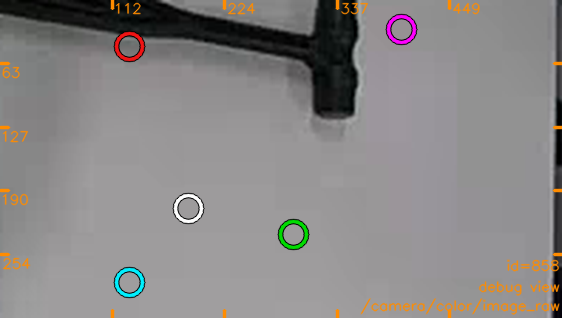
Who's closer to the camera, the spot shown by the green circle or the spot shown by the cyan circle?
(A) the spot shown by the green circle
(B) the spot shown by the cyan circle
(B)
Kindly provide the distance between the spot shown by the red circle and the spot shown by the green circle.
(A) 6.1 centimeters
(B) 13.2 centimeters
(B)
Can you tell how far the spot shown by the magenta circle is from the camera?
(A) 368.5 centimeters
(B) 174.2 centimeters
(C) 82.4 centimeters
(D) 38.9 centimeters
(D)
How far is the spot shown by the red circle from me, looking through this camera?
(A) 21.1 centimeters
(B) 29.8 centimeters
(B)
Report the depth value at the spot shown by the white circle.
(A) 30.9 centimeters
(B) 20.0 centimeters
(A)
